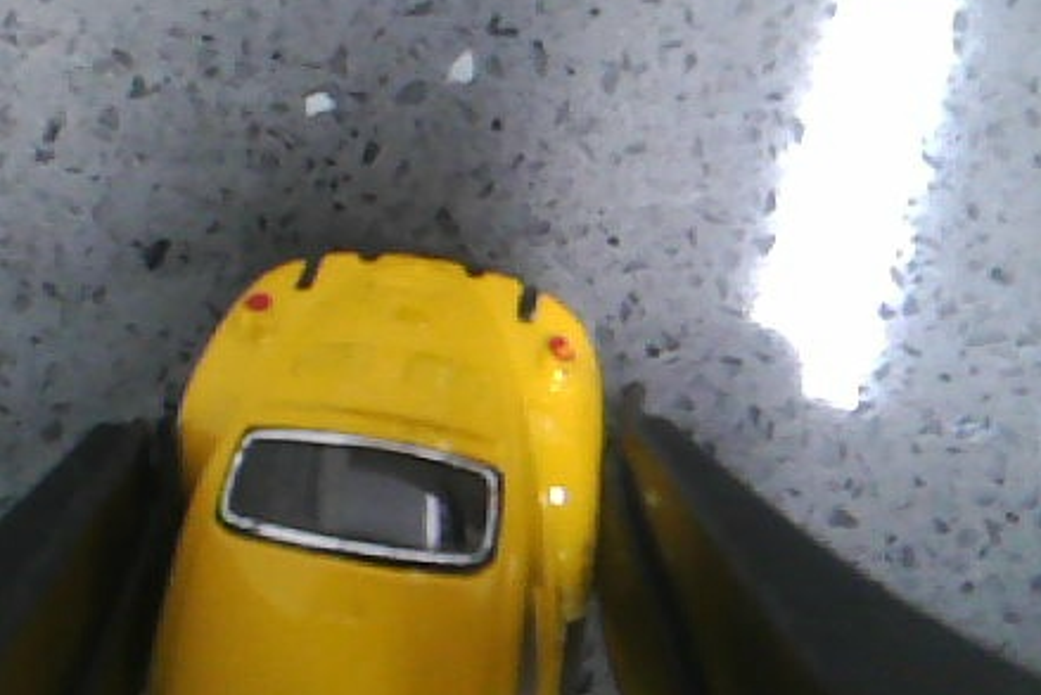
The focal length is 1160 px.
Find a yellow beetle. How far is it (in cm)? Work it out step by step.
Location: (394, 411)
Endpoints: (179, 542), (586, 592)
Span in the image = sqrt((586 - 179)^2 + (592 - 542)^2) = 410 px
Real span: about 4.0 cm
Depth = focal length * real span / span in the image = 1160 * 4.0 / 410 = 11.3 cm
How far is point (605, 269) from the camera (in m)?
0.136
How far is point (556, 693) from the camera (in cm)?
11.2
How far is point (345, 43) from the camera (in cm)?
13.9
